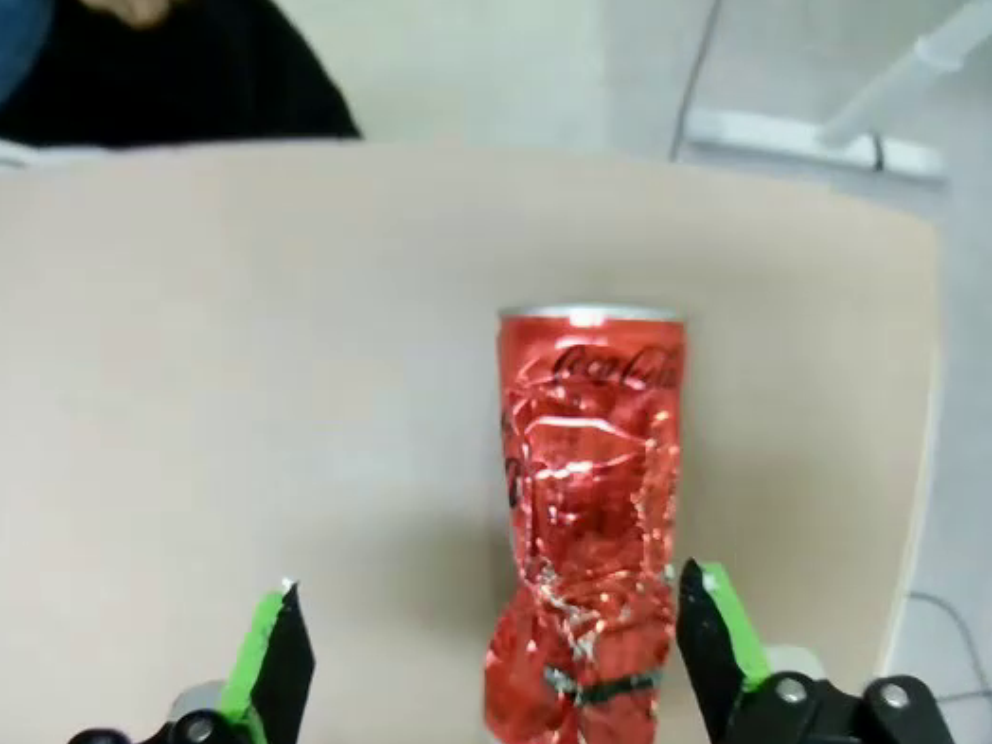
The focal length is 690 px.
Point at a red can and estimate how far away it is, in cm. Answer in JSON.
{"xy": [591, 373], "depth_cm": 16.0}
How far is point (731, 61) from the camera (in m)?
0.991
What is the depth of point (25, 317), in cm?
23.3
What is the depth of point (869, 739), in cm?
9.0
